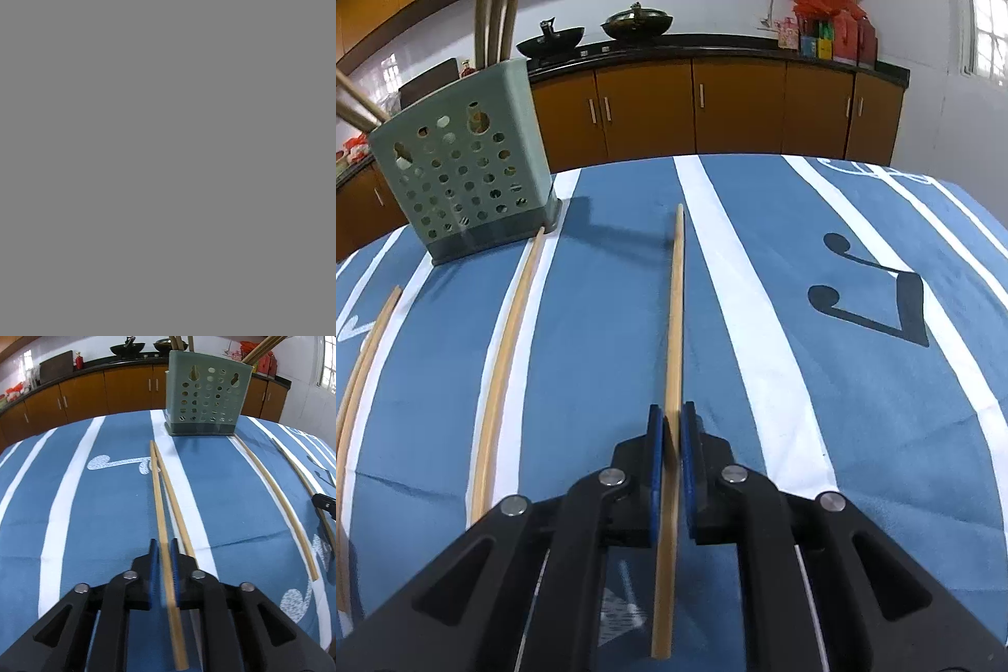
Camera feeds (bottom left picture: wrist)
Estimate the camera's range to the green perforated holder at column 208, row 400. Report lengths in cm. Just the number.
20.4
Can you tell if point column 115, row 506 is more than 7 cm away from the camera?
Yes
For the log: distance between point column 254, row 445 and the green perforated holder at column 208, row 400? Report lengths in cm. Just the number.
12.0
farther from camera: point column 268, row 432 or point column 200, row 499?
point column 268, row 432
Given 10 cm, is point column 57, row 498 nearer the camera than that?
No
